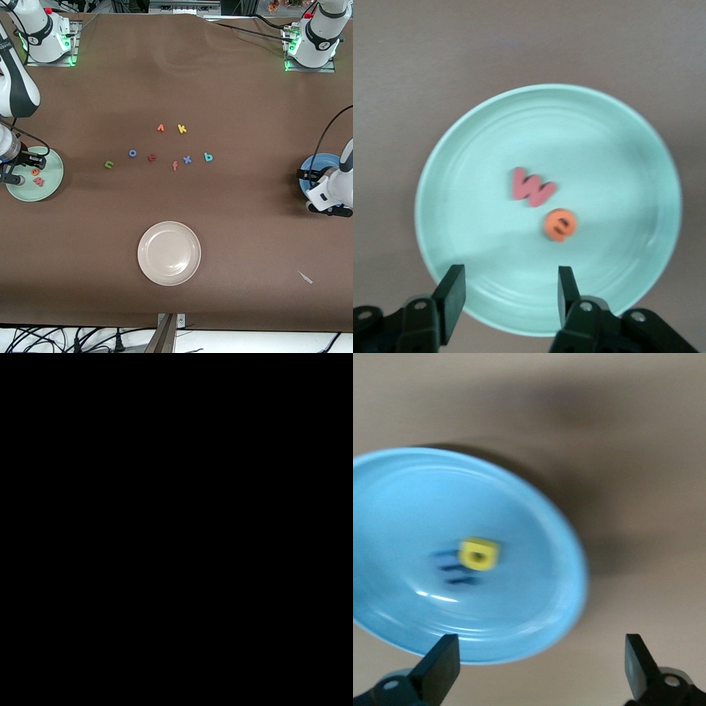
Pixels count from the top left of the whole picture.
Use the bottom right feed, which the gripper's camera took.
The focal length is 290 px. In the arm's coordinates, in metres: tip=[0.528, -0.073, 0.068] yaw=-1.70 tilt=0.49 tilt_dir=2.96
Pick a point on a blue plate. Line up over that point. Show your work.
Blue plate: pixel (544, 610)
Spot straight below the gripper: (549, 570)
Gap right in the picture: about -0.007 m
Gap up in the picture: about -0.041 m
Picture right, in the arm's axes = (cos(yaw), sin(yaw)) = (cos(-1.70), sin(-1.70)) = (-0.129, -0.992)
Picture up, in the arm's axes = (-sin(yaw), cos(yaw)) = (0.992, -0.129)
Move = gap right * picture right + gap up * picture up = -0.007 * (-0.129, -0.992) + (-0.041) * (0.992, -0.129) = (-0.040, 0.012) m
Target = tip + move = (0.528, -0.073) + (-0.040, 0.012) = (0.488, -0.061) m
Distance to move = sqrt((-0.040)^2 + 0.012^2) = 0.042 m
Lined up before moving (within 0.02 m)? 0.042 >= 0.02, so no
